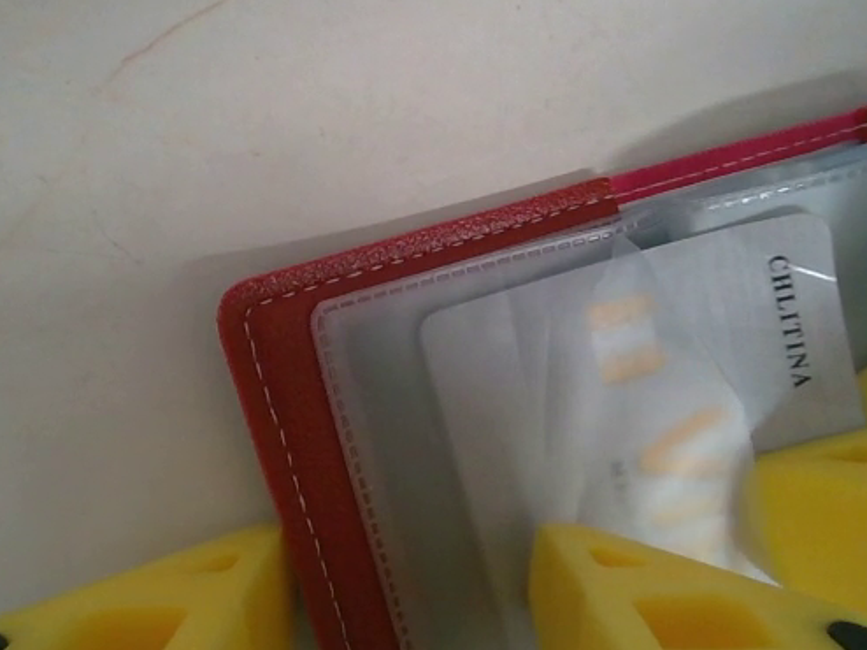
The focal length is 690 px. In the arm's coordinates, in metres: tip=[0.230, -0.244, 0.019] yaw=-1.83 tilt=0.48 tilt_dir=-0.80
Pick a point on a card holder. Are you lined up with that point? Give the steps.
Card holder: at (278, 408)
Spot straight below the gripper: (414, 558)
Error right in the image ≈ -0.017 m
Error up in the image ≈ 0.022 m
Image right, in the arm's axes = (cos(yaw), sin(yaw)) = (cos(-1.83), sin(-1.83)) = (-0.256, -0.967)
Image up, in the arm's axes = (-sin(yaw), cos(yaw)) = (0.967, -0.256)
Move = error right * image right + error up * image up = -0.017 * (-0.256, -0.967) + 0.022 * (0.967, -0.256) = (0.026, 0.011) m
New position = tip + move = (0.230, -0.244) + (0.026, 0.011) = (0.256, -0.233) m
Length of the move = sqrt(0.026^2 + 0.011^2) = 0.028 m
Lined up (within 0.02 m)? 0.028 >= 0.02, so no
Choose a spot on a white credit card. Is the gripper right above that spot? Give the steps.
White credit card: at (795, 318)
Spot straight below the gripper: (414, 558)
Error right in the image ≈ 0.056 m
Error up in the image ≈ 0.031 m
Image right, in the arm's axes = (cos(yaw), sin(yaw)) = (cos(-1.83), sin(-1.83)) = (-0.256, -0.967)
Image up, in the arm's axes = (-sin(yaw), cos(yaw)) = (0.967, -0.256)
Move = error right * image right + error up * image up = 0.056 * (-0.256, -0.967) + 0.031 * (0.967, -0.256) = (0.016, -0.062) m
New position = tip + move = (0.230, -0.244) + (0.016, -0.062) = (0.246, -0.306) m
Length of the move = sqrt(0.016^2 + (-0.062)^2) = 0.064 m
Lined up (within 0.02 m)? 0.064 >= 0.02, so no
